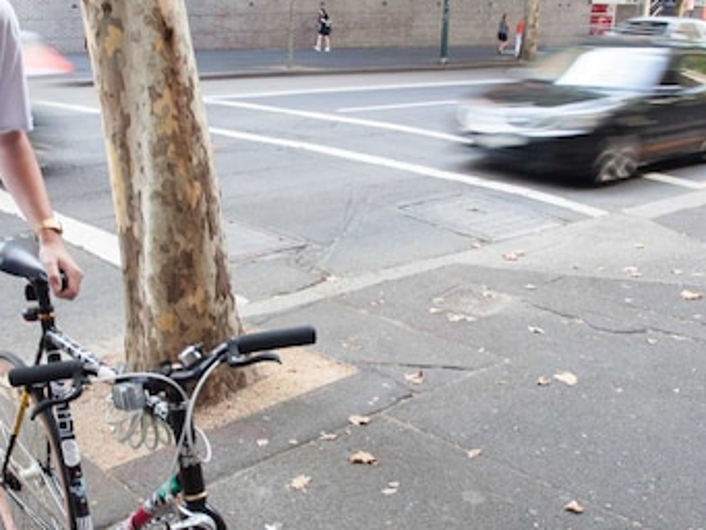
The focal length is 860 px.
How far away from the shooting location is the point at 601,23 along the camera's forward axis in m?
43.0

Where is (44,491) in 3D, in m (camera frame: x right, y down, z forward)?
(-0.96, 0.70, 2.60)

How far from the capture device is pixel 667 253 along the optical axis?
7065 mm

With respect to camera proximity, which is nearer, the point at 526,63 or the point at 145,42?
the point at 145,42

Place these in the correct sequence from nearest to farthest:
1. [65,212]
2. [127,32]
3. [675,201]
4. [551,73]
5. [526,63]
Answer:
[127,32] < [65,212] < [675,201] < [551,73] < [526,63]

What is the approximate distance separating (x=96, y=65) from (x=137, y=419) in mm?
2001

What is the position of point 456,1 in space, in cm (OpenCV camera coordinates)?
(415, -1091, 3544)

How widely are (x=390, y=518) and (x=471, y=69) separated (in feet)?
83.9

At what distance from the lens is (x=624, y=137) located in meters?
10.0

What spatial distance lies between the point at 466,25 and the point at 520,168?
1099 inches

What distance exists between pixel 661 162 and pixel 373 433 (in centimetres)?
876

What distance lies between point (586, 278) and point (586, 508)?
3.09 metres

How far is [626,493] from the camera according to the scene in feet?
11.7

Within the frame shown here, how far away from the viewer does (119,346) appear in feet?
15.4

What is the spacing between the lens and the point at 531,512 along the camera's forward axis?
11.2 ft

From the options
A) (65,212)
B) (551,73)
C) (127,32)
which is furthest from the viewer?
(551,73)

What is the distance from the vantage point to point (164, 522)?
2014 mm

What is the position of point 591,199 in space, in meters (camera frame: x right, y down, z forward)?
(2.45, -0.70, 9.26)

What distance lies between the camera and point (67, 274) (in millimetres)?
2294

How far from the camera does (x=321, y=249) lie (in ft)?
22.7

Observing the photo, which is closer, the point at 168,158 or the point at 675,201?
the point at 168,158

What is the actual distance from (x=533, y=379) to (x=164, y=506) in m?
2.88
